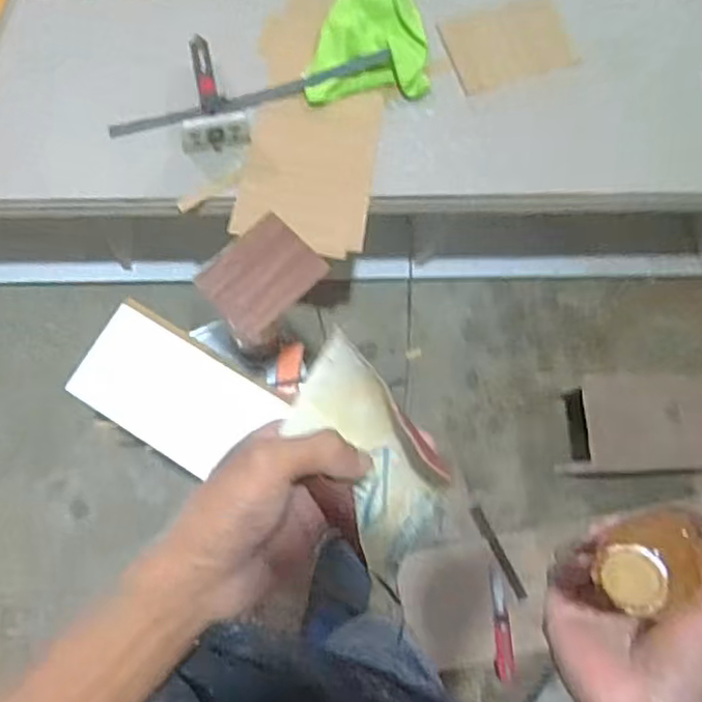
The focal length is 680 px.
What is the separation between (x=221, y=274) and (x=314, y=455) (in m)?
0.516

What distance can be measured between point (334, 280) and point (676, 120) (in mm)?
708

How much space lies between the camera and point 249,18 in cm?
113.2

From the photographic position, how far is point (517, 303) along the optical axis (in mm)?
1543

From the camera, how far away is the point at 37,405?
1381 millimetres

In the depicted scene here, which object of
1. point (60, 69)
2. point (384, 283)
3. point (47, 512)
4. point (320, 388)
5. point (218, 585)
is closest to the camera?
point (218, 585)

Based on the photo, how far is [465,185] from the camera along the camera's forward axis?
1210 mm

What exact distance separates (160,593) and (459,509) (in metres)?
1.134

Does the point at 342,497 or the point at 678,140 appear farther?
the point at 678,140

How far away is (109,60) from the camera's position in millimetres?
1057

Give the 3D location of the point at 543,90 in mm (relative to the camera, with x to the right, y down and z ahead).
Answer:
(330, -456, 1227)

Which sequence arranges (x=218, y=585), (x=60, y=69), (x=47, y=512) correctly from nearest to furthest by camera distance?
(x=218, y=585), (x=60, y=69), (x=47, y=512)

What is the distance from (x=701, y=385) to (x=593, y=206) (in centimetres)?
39.5

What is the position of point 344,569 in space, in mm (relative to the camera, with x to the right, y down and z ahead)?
(-18, 427, 1368)

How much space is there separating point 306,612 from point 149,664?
1.098m

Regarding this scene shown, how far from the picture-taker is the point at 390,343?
1501 mm

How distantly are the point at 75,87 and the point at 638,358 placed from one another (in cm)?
128.0

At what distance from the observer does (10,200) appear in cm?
109.1

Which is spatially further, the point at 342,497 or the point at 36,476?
the point at 36,476

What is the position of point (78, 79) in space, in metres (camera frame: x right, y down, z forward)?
(-0.450, -0.450, 1.055)

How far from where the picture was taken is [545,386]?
1.512 m

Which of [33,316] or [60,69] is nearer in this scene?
[60,69]

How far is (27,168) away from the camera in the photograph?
1080 mm
